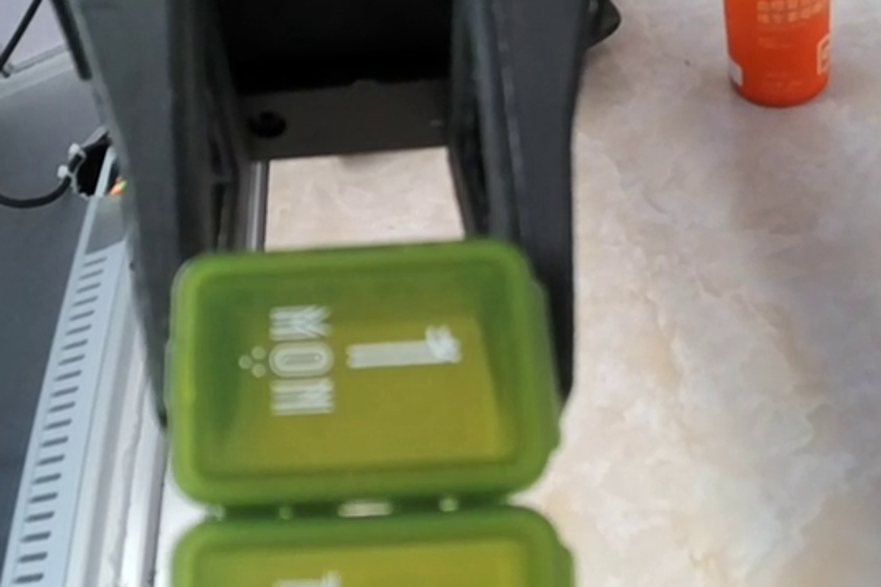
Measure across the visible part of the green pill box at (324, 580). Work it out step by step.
Real size ~ 3.7 cm
Endpoints: (174, 580), (572, 580)
Apparent size = 572 - 174 = 398 px
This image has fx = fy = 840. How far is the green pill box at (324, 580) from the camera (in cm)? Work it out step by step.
Depth = focal length * real size / apparent size = 840 * 3.7 / 398 = 7.8 cm
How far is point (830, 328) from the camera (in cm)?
31.5
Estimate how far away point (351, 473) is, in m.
0.078
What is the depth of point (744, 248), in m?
0.356
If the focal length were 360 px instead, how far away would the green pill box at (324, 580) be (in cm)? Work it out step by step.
Depth = focal length * real size / apparent size = 360 * 3.7 / 398 = 3.3 cm
